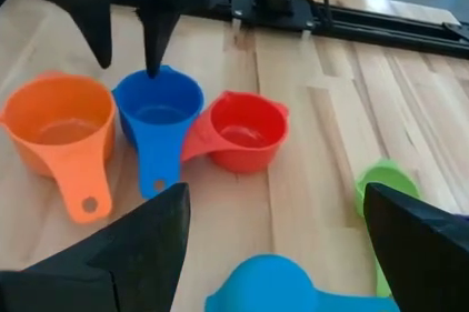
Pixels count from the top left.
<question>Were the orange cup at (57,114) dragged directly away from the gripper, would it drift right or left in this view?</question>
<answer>left</answer>
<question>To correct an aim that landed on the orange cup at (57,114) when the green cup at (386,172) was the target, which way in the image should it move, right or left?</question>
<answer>right</answer>
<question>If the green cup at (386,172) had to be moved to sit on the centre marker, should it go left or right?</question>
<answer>left</answer>
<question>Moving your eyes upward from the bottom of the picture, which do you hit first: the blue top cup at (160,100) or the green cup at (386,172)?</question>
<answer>the green cup</answer>
